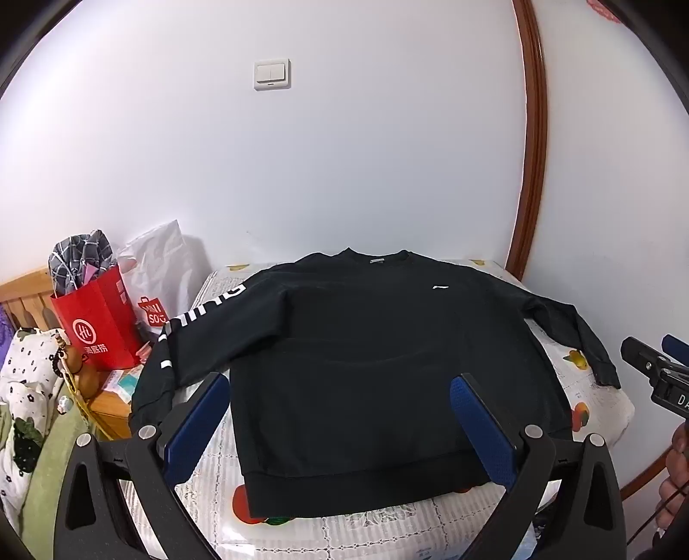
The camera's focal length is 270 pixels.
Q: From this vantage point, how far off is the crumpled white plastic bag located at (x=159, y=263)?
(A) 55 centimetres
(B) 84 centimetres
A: A
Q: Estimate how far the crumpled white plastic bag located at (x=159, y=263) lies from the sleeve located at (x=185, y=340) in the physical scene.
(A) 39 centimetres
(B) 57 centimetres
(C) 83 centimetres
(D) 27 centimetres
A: D
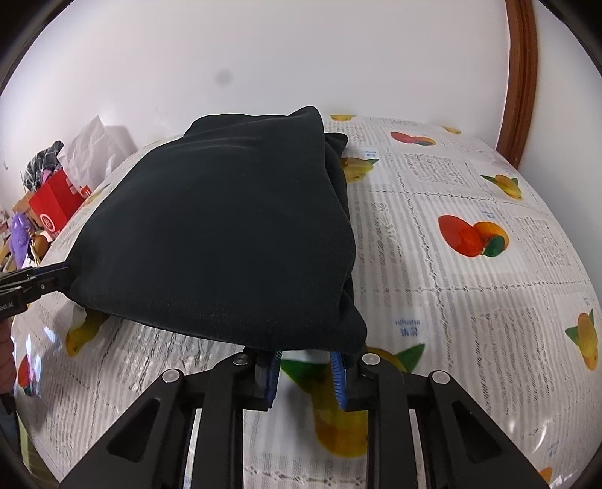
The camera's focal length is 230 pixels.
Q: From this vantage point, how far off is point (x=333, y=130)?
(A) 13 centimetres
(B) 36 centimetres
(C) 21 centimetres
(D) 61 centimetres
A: B
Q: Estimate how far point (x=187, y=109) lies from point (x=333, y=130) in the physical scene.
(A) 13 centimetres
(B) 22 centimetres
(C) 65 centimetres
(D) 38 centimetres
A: D
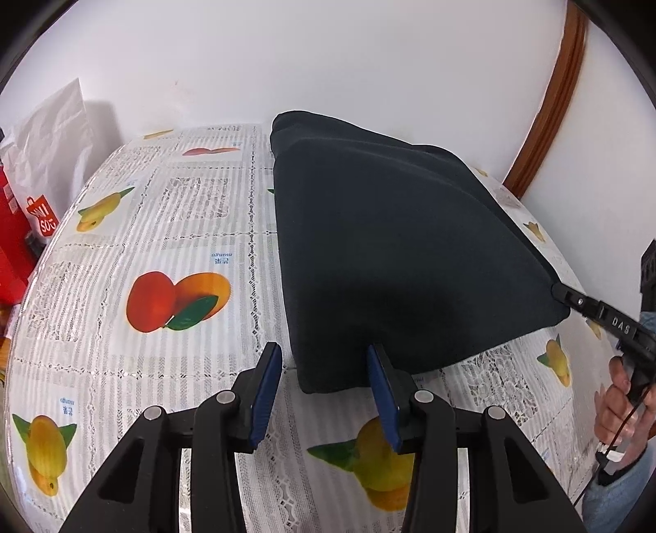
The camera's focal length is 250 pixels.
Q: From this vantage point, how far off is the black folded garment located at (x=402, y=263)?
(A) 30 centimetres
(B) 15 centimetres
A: B
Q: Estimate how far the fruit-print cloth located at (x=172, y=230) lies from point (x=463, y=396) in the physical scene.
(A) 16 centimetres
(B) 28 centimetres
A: B
